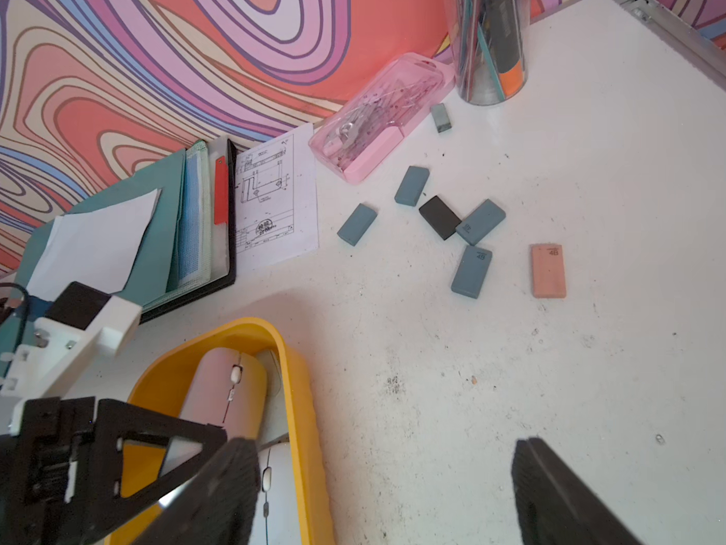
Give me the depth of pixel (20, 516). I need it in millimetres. 179 mm
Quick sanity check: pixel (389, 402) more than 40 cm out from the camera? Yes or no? No
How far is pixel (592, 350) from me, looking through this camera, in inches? 10.6 in
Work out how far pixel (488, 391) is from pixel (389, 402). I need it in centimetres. 8.7 cm
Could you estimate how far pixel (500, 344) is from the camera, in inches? 11.7 in
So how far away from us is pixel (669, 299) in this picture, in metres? 0.263 m
